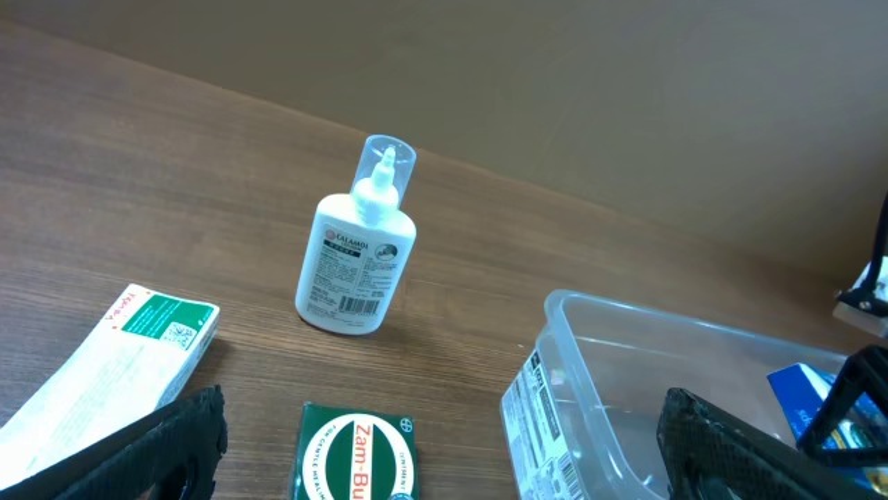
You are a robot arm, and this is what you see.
**Relative to the gripper, how far over to the left or right is the green Zam-Buk box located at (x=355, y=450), in millimeters?**
left: 44

**What forward advance puts the fingertips level with the green Zam-Buk box, in millimeters? Leave out the unit.**
87

**Ignoring left-right and up-down, how far ahead of the fingers along the approach axis is the small white bottle, in millimeters? Leave out the unit.**
170

**left/right distance from the fingertips to the small white bottle
I need it in millimeters.**
left: 48

